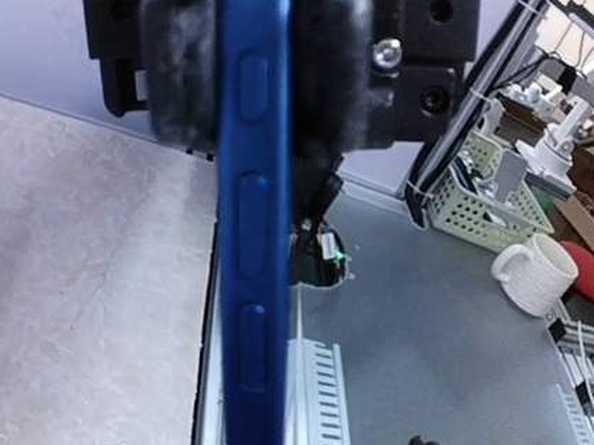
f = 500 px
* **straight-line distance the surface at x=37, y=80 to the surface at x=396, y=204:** 56.6 centimeters
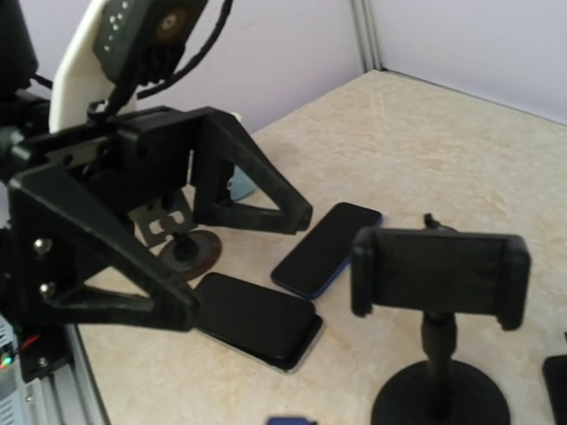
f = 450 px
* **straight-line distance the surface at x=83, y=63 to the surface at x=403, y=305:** 17.5 centimeters
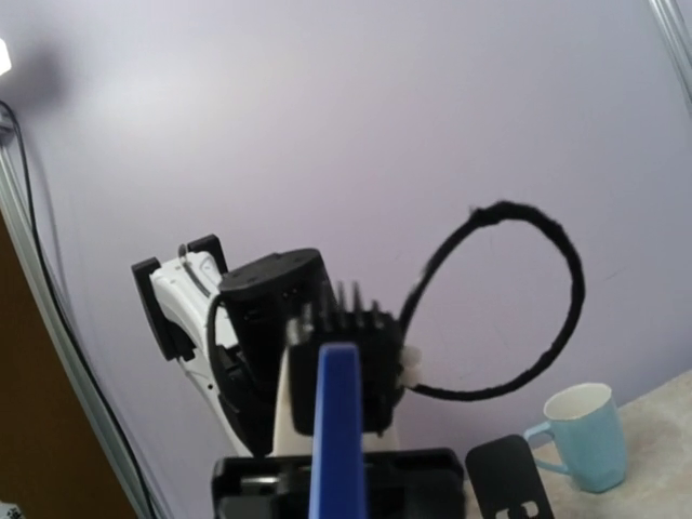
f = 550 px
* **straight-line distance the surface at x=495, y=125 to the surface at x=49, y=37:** 66.6 centimeters
